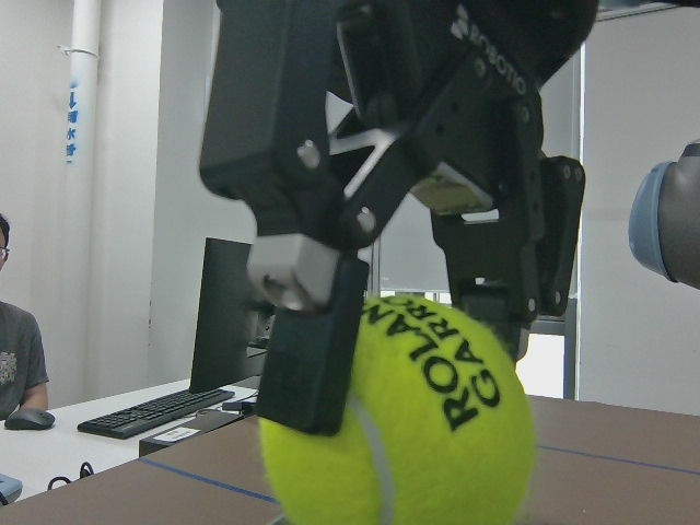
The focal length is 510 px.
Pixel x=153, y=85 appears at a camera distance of 7.8 ft.
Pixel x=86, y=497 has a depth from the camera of 2.0 ft.
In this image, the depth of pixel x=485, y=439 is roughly 0.3 ft.
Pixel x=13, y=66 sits 8.1 ft from the camera.
